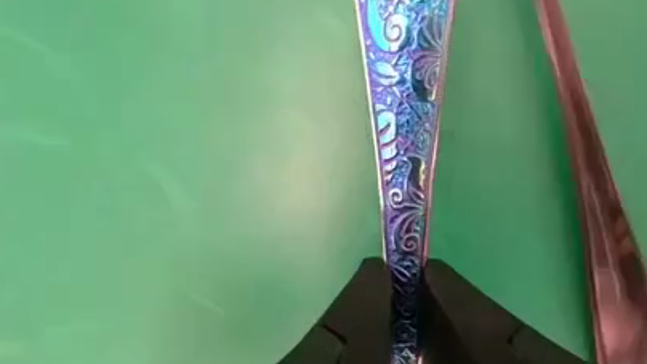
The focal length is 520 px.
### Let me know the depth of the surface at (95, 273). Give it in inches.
Somewhere near 5.8 in.

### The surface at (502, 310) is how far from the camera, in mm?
78 mm from the camera.

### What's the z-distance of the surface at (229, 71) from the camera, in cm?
Around 14.4 cm.

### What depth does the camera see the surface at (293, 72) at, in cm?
The depth is 14.2 cm.

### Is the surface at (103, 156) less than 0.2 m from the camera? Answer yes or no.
Yes

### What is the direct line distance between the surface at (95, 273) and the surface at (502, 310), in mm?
I'd say 114 mm.

